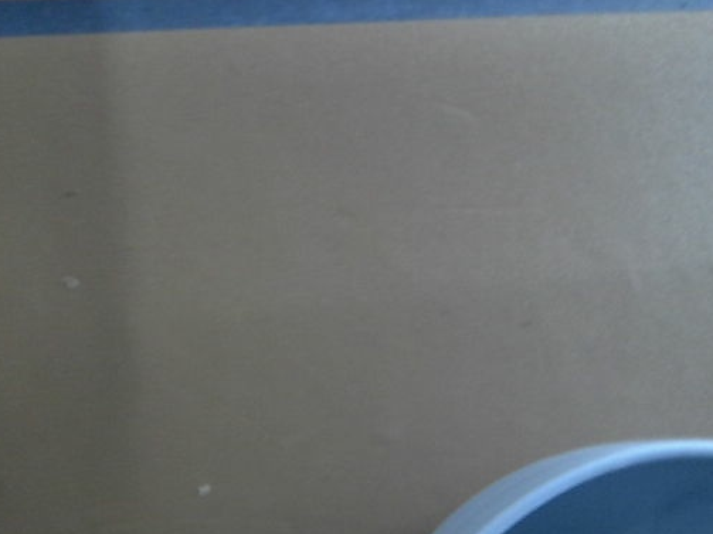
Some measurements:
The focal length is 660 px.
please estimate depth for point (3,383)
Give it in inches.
Around 6.3 in.
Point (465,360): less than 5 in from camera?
Nope
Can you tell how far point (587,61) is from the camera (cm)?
Around 20.0 cm.
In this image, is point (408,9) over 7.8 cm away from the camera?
Yep
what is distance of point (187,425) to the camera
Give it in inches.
It's roughly 6.7 in from the lens.
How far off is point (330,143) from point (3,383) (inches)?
Approximately 4.2 in.
